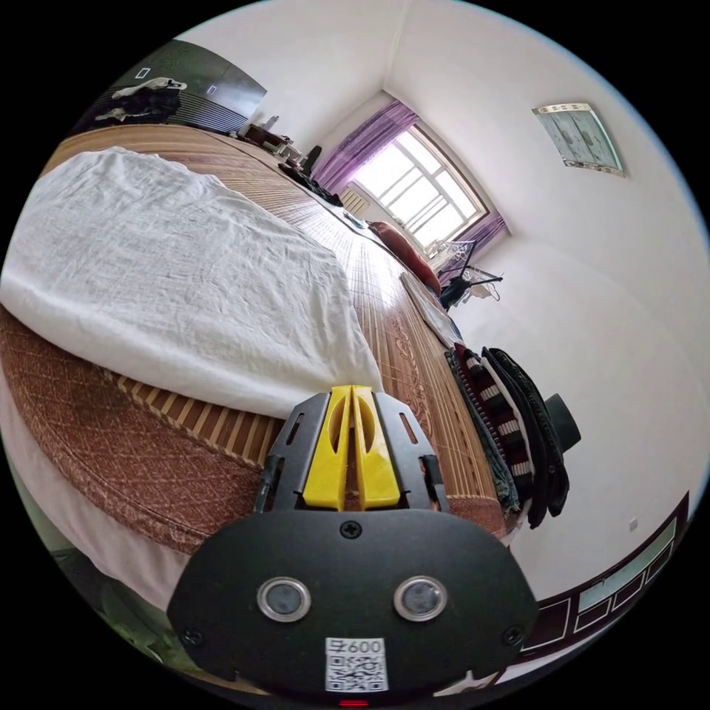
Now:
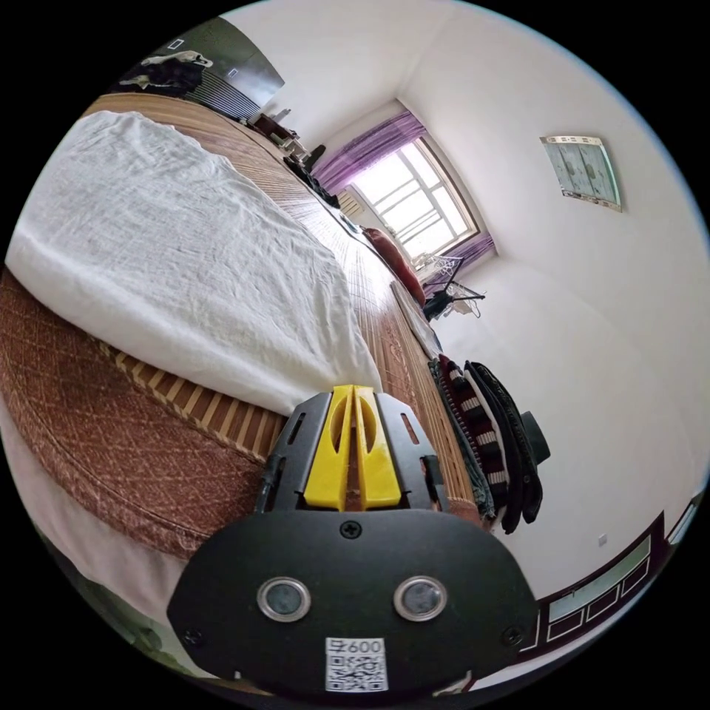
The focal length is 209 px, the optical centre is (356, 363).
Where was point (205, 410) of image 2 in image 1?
[197, 420]
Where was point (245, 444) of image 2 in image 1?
[234, 450]
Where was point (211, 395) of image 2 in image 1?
[202, 406]
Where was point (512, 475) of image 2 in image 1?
[537, 465]
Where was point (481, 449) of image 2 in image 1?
[503, 439]
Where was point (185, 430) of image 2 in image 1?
[177, 438]
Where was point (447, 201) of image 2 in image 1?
[452, 185]
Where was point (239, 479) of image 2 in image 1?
[228, 481]
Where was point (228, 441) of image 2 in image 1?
[217, 447]
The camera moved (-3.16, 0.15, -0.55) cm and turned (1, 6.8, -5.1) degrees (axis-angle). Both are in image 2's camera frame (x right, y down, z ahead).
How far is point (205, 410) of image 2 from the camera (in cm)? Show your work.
Match in image 1: (197, 420)
Lens distortion: too large to triangulate
Depth ≈ 10.5 cm
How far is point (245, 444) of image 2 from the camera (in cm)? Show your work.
Match in image 1: (234, 450)
Lens distortion: too large to triangulate
Depth ≈ 11.6 cm
